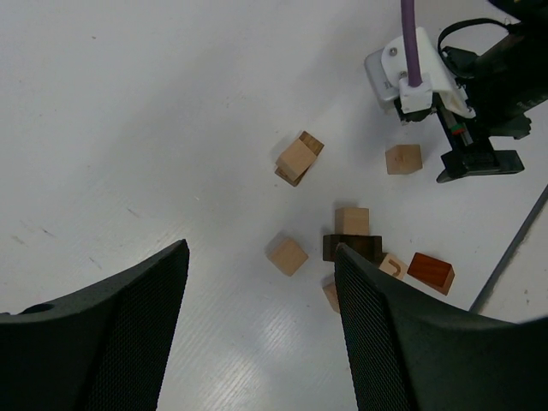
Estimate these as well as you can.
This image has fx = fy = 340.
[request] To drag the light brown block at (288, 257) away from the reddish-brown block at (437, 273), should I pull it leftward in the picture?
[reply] yes
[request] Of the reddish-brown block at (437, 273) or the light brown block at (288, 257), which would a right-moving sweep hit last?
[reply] the reddish-brown block
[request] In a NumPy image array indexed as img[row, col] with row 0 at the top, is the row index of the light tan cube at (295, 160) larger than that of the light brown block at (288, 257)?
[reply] no
